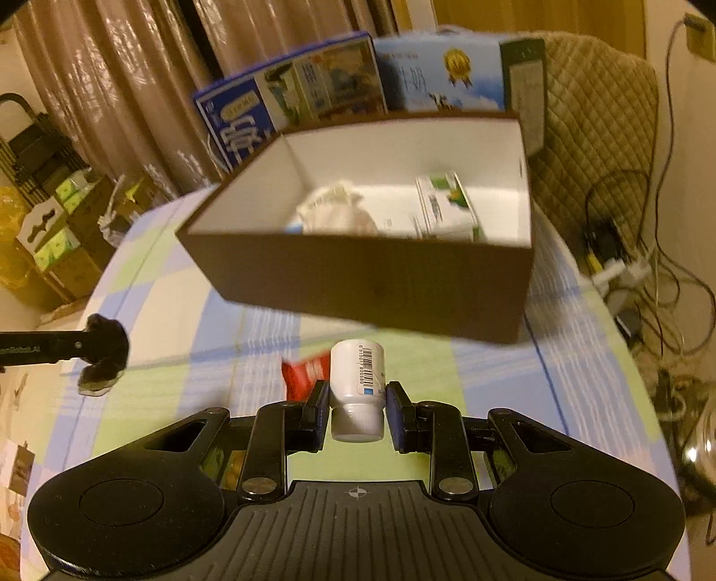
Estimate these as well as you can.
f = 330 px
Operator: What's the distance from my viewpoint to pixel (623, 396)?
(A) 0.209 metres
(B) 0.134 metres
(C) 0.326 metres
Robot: (A)
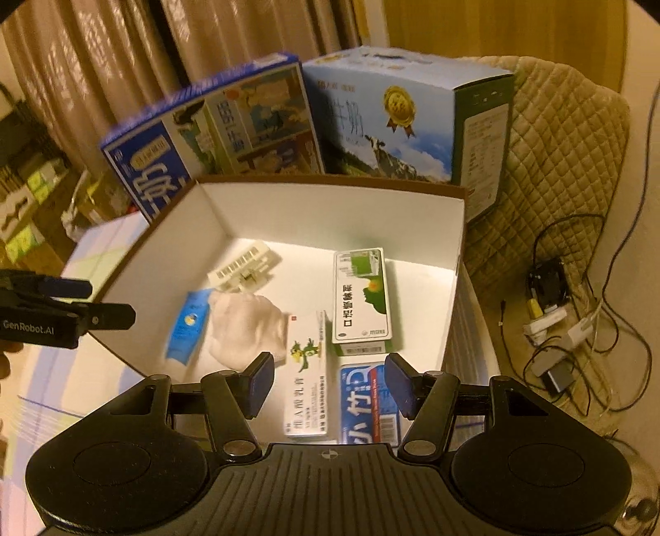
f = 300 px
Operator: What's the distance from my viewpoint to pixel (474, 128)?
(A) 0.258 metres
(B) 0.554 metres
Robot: (A)
